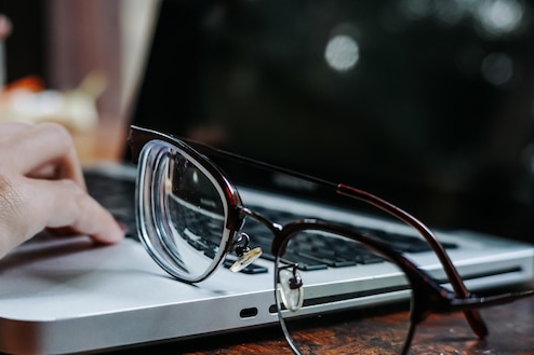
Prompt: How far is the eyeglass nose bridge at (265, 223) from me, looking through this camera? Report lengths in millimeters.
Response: 382

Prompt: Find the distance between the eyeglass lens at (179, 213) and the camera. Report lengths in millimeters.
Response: 413

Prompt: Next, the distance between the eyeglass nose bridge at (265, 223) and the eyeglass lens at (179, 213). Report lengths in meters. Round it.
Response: 0.04

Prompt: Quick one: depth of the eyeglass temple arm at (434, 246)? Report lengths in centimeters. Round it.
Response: 38

